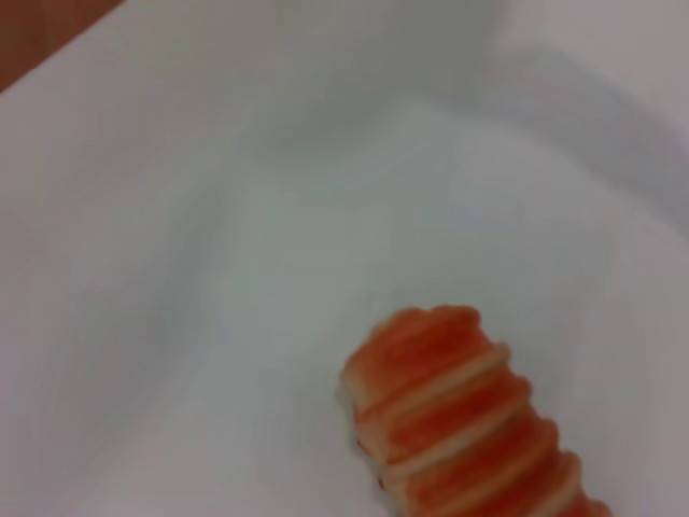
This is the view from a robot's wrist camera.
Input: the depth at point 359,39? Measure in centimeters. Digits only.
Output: 28.9
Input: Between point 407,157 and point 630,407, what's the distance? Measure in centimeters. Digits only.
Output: 14.1
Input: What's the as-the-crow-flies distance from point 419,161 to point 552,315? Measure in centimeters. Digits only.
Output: 8.7
